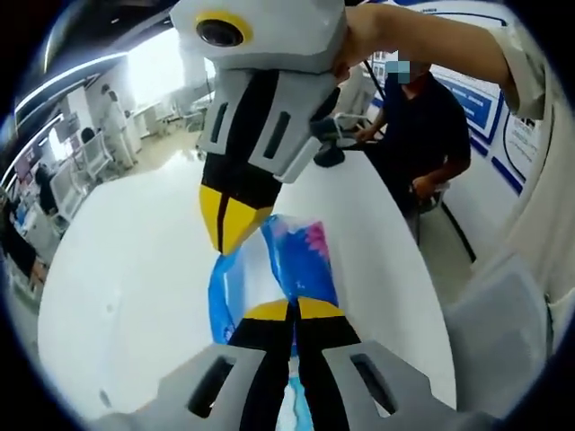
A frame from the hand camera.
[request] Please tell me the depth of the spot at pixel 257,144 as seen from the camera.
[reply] approximately 9.6 centimeters
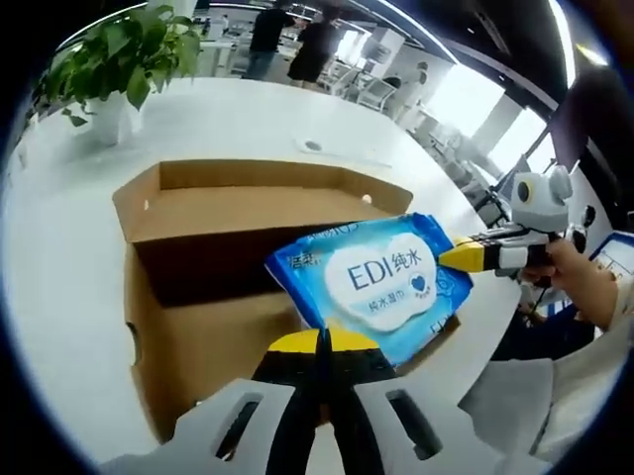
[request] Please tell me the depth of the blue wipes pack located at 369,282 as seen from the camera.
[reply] approximately 14.8 centimeters
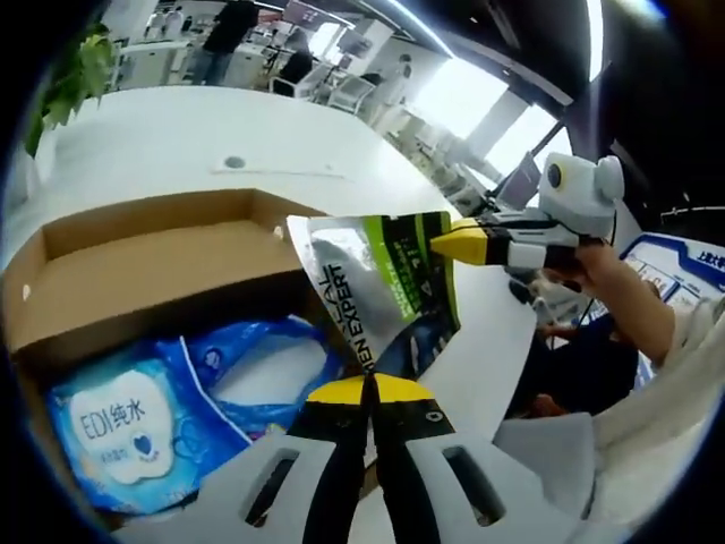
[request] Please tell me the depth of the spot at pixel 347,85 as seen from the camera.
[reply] approximately 234.2 centimeters
